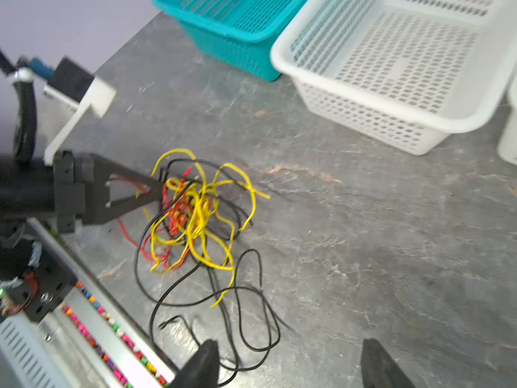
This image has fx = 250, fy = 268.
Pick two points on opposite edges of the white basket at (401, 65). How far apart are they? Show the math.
Actual size ~ 23.5 cm
Edges: (288, 74), (510, 74)
Size in the image = 510 - 288 = 222 px
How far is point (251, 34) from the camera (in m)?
0.347
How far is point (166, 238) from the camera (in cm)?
36.1
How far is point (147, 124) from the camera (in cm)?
46.4
